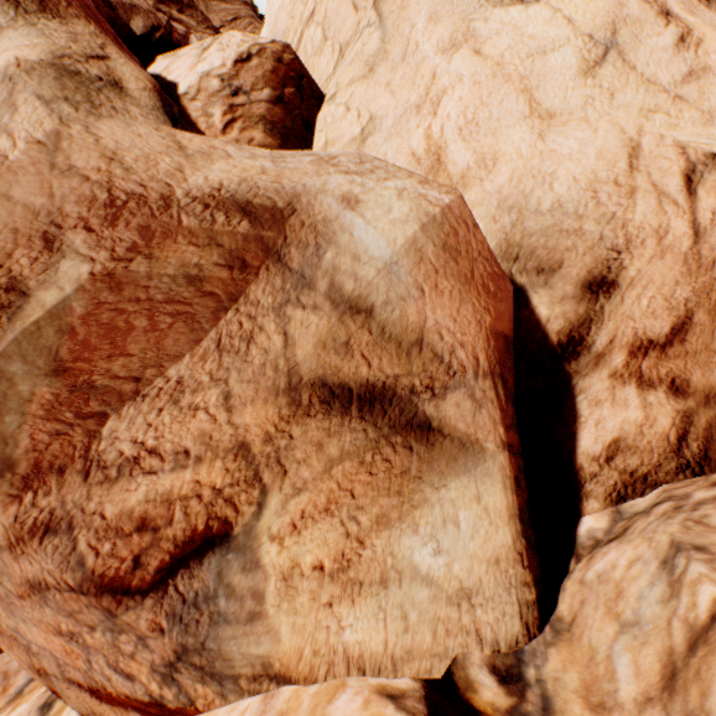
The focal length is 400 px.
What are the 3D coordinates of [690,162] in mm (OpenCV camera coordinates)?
(4211, -2463, 5037)

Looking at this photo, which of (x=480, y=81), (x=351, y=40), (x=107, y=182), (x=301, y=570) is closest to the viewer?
(x=301, y=570)

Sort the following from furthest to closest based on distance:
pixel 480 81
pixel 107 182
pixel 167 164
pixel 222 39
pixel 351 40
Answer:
pixel 351 40 > pixel 222 39 > pixel 480 81 > pixel 167 164 > pixel 107 182

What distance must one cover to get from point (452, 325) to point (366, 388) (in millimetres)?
1078

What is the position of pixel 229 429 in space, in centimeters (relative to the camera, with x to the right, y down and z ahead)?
(-125, 70, 386)

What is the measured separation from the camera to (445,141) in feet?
19.5

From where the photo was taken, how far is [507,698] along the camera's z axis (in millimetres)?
2936

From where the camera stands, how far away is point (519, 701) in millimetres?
2889

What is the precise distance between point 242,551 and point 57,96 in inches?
187

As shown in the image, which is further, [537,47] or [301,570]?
[537,47]

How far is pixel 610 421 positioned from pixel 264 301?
14.1 feet

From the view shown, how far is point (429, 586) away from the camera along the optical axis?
3.60 metres

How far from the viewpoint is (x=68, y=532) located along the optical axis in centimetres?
349

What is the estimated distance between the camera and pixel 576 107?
6.21m

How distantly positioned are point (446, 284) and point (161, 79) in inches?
316

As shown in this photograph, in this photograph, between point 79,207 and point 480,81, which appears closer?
point 79,207

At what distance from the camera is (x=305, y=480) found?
383 centimetres

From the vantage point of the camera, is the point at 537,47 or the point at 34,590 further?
the point at 537,47

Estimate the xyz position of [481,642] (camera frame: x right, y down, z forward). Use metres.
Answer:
(1.07, 2.47, 3.39)

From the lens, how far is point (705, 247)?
4902 millimetres

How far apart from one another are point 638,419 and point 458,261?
9.67 ft

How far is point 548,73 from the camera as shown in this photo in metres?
6.31

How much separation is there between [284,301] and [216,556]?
8.22 ft
